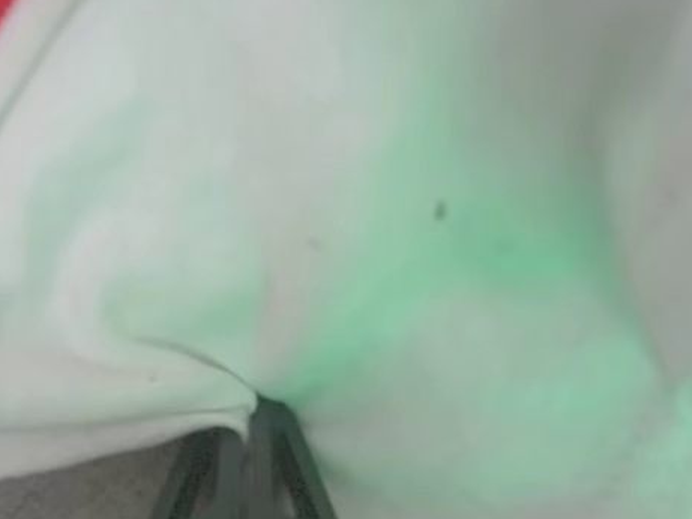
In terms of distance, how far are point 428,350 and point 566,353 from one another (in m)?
0.016

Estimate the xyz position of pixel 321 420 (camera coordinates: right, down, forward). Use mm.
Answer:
(-3, 20, 92)

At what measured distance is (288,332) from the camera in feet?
0.292

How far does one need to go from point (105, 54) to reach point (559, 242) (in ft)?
0.187

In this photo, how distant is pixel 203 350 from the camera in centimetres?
8.8

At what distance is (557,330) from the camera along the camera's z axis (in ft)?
0.304

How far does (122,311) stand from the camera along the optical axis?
0.275ft

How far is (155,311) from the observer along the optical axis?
8.5 cm

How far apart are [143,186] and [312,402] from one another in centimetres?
3.4

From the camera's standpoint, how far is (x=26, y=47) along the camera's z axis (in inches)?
2.99

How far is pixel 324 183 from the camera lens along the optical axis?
8.7 cm

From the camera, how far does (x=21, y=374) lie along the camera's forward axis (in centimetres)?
8.2

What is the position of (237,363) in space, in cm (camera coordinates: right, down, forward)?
(-1.3, 1.3, 8.9)

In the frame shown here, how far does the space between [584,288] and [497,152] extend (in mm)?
20

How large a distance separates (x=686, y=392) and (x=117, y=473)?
0.225 ft

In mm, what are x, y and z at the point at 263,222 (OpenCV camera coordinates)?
(-10, -4, 86)

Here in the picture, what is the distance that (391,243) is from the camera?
0.294 feet
